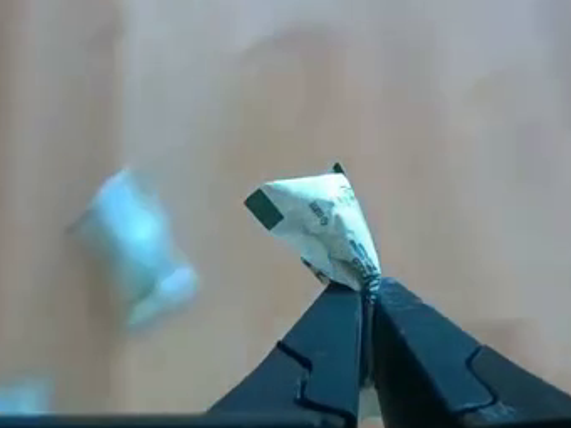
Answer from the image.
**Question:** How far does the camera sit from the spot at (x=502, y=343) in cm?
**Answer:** 17.5 cm

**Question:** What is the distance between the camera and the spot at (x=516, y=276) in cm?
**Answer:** 18.2 cm

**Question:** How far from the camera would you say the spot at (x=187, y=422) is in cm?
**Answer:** 3.6 cm

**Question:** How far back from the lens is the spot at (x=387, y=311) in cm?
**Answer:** 8.9 cm

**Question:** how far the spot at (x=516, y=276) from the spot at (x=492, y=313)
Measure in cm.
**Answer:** 1.6 cm

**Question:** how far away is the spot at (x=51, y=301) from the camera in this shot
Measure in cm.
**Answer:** 19.7 cm

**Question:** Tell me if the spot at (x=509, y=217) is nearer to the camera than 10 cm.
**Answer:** No

